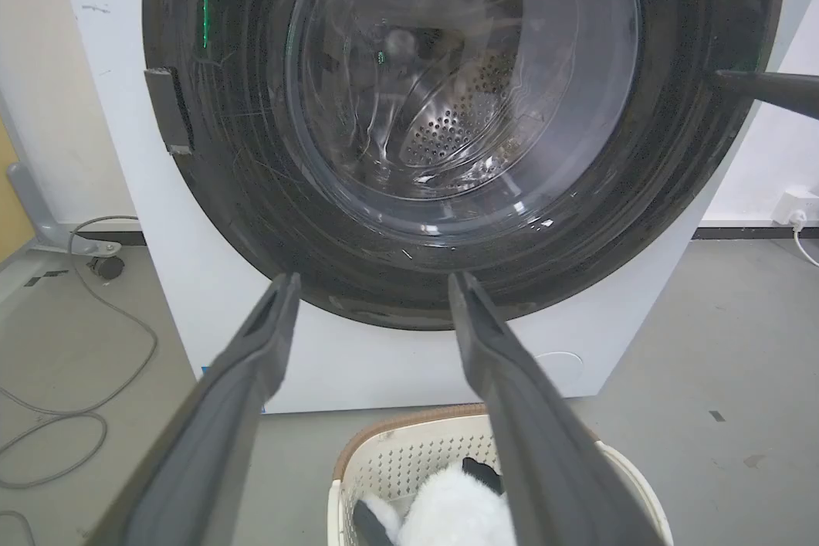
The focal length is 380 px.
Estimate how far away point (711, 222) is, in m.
1.040
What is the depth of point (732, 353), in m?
0.725
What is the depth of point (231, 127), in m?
0.301
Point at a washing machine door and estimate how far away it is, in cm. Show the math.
Location: (238, 185)
Opposite edges: (175, 162), (721, 162)
Size in the image = 721 - 175 = 546 px
Actual size ≈ 47.5 cm
Distance from the camera = focal length · actual size / size in the image = 380 · 47.5 / 546 = 33.1 cm
